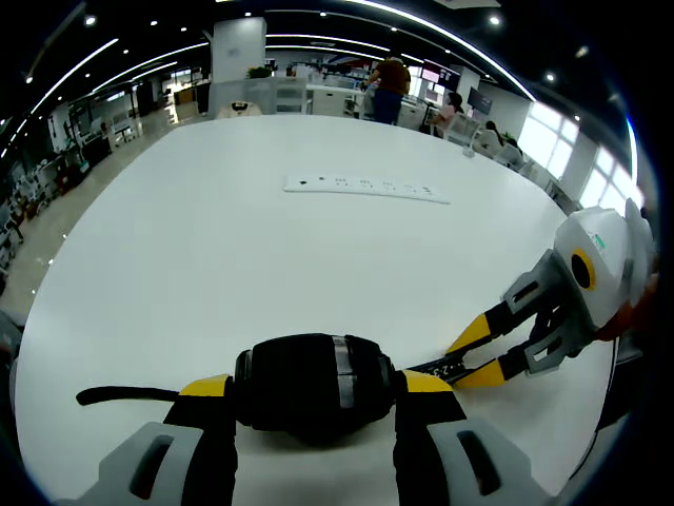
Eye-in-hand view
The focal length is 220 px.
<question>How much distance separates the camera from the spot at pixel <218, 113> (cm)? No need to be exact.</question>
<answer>That's 104 cm.</answer>
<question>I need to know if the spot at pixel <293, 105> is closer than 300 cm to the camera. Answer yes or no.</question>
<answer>Yes</answer>
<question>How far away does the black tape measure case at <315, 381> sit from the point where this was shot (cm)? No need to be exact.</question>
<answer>Looks like 7 cm.</answer>
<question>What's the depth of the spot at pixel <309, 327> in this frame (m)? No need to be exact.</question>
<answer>Looks like 0.18 m.</answer>
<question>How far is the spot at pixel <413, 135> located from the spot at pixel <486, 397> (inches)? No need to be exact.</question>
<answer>About 34 in, straight-line.</answer>
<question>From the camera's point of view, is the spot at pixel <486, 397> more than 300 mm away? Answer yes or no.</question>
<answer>No</answer>
